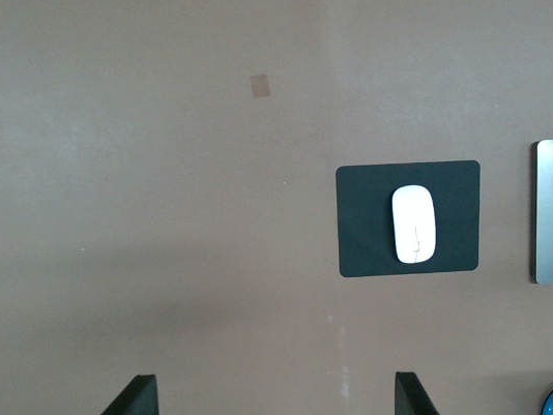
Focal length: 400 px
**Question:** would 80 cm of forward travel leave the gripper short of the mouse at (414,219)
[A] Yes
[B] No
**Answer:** [B]

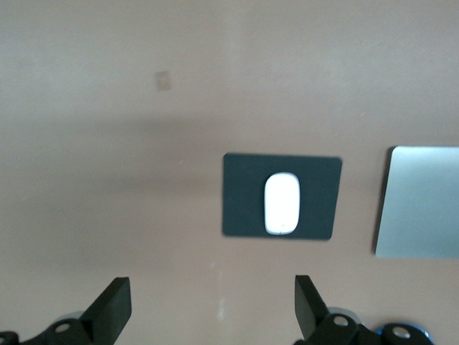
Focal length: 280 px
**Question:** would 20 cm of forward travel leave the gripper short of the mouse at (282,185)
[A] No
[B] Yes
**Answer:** [B]

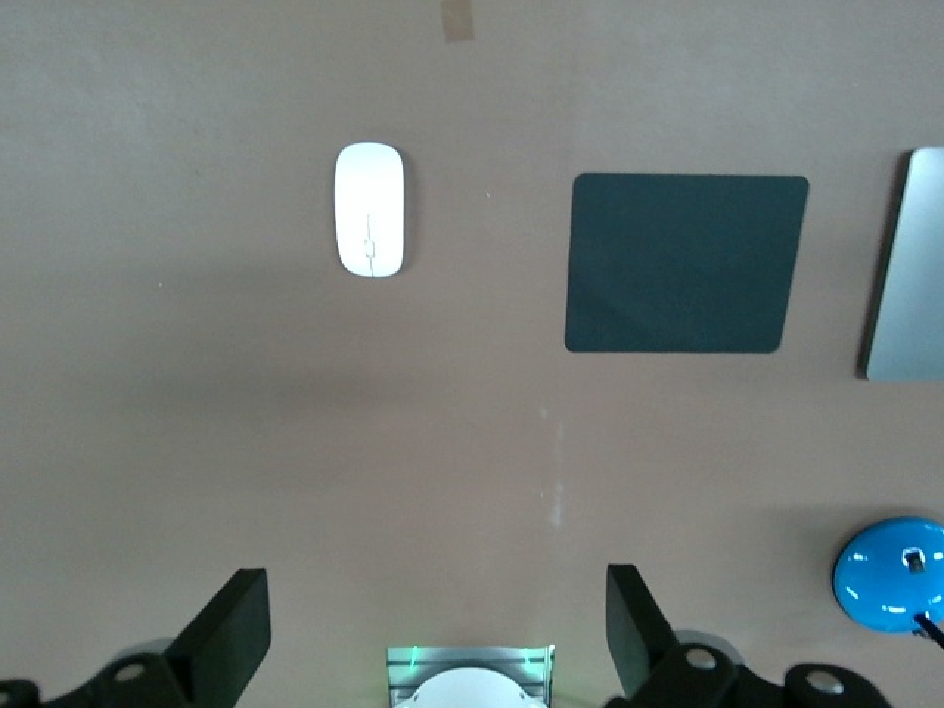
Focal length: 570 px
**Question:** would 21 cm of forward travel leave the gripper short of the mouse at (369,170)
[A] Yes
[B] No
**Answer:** [A]

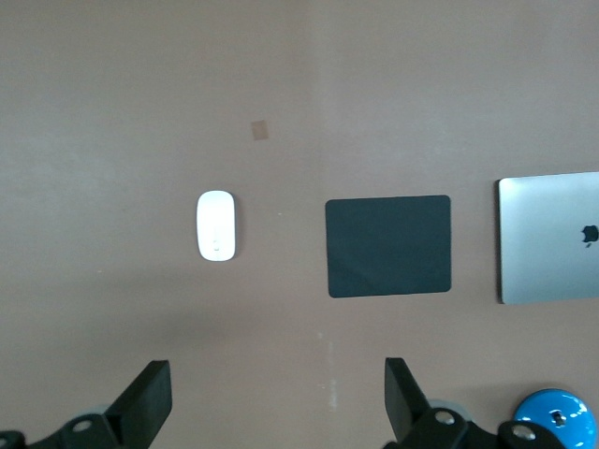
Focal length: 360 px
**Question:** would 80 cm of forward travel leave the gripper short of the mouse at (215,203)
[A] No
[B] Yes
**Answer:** [A]

